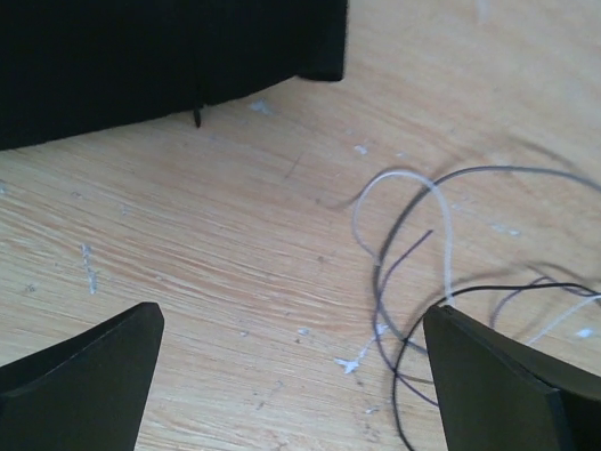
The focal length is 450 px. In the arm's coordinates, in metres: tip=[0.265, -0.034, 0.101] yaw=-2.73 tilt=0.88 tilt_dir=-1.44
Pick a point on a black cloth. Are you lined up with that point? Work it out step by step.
Black cloth: pixel (27, 66)
Spot straight below the gripper: (218, 288)
Offset right in the picture ≈ -0.084 m
Offset up in the picture ≈ 0.097 m
Picture right, in the arm's axes = (cos(yaw), sin(yaw)) = (cos(-2.73), sin(-2.73)) = (-0.916, -0.400)
Picture up, in the arm's axes = (-sin(yaw), cos(yaw)) = (0.400, -0.916)
Move = offset right × picture right + offset up × picture up = -0.084 × (-0.916, -0.400) + 0.097 × (0.400, -0.916) = (0.116, -0.055) m
Target = tip + move = (0.265, -0.034) + (0.116, -0.055) = (0.381, -0.089) m
Distance to move = √(0.116² + (-0.055)²) = 0.128 m
Lined up (within 0.02 m)? 0.128 ≥ 0.02, so no
